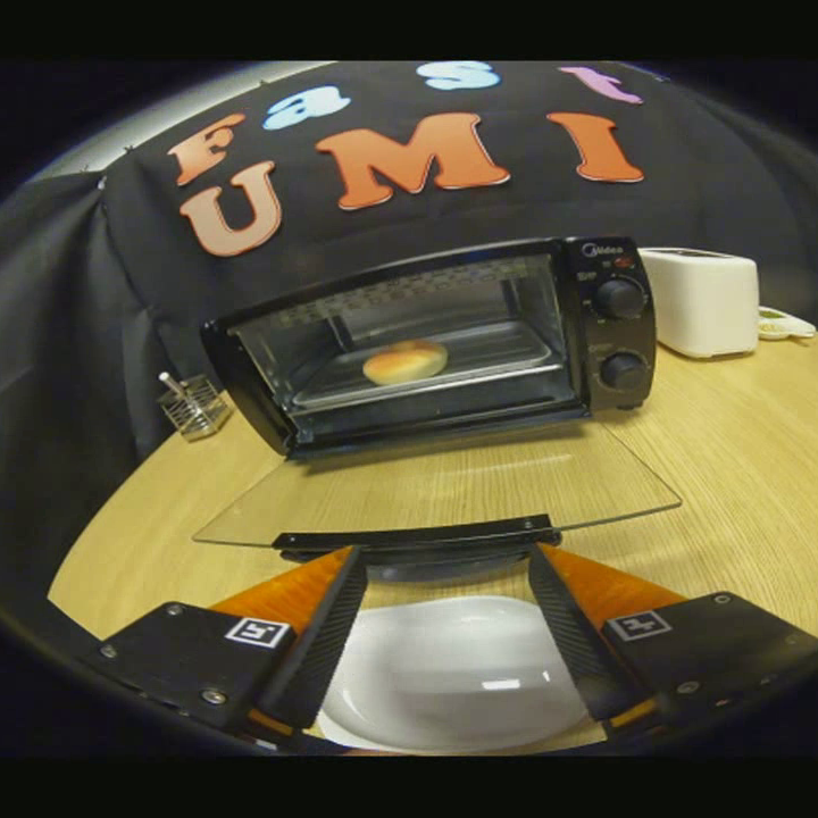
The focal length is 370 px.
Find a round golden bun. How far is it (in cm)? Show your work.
Position in the image: (405, 361)
Endpoints: (364, 370), (446, 354)
Apparent size = sqrt((446 - 364)^2 + (370 - 354)^2) = 84 px
True size ≈ 7.6 cm
Distance from the camera = focal length * true size / apparent size = 370 * 7.6 / 84 = 33.5 cm
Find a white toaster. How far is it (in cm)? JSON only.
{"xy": [707, 301], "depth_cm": 29.8}
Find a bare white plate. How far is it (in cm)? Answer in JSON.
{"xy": [451, 676], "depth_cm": 14.8}
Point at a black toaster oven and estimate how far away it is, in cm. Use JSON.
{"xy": [610, 330], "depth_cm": 24.3}
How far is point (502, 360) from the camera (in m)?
0.311
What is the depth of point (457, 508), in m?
0.265
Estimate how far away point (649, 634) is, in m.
0.065
